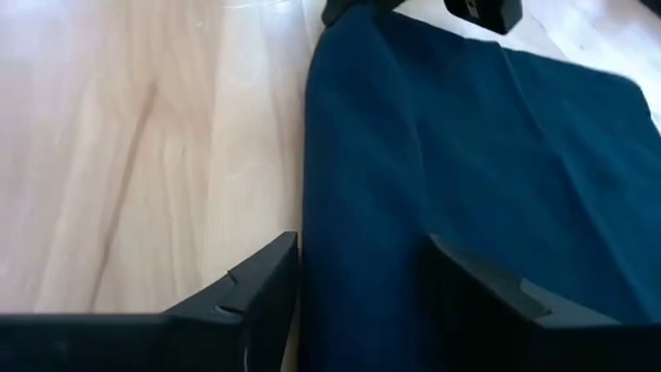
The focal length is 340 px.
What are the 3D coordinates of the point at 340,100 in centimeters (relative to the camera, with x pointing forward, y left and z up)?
(14.8, -0.4, 3.8)

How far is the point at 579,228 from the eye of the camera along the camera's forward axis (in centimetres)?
15.6

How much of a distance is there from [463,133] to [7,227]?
17.7 cm

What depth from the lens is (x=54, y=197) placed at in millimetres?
99

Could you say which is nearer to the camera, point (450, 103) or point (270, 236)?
point (270, 236)

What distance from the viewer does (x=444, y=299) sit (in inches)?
3.54

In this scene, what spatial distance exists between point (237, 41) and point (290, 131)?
54mm

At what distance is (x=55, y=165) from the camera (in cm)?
10.3

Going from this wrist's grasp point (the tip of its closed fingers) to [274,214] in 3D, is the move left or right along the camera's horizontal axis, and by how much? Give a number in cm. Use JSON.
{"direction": "left", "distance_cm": 3.1}

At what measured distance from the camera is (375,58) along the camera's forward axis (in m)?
0.17

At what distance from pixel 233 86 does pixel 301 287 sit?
8.7cm

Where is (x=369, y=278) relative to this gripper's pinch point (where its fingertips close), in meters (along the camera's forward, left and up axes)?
(0.002, -0.002, -0.012)

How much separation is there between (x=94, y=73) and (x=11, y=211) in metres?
0.06

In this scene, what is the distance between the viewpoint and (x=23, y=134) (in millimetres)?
104

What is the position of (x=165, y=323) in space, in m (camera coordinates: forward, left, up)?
(0.034, 0.017, -0.014)

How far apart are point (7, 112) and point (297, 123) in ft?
0.32

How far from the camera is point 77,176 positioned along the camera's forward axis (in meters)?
0.10

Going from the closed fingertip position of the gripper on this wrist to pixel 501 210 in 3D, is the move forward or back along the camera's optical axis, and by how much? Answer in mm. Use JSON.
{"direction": "forward", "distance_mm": 40}

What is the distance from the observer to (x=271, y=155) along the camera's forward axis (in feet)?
0.42

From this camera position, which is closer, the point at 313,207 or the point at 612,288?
the point at 313,207

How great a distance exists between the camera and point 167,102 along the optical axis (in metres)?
0.13

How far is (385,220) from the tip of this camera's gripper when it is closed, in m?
0.02

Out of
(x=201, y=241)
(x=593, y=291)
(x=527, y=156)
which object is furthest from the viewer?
(x=527, y=156)

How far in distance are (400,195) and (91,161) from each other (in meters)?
0.11

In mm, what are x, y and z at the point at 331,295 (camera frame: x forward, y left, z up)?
(106, 0, -34)

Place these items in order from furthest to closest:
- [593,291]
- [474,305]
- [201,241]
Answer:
[593,291], [201,241], [474,305]

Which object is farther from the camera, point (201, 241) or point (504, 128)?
point (504, 128)
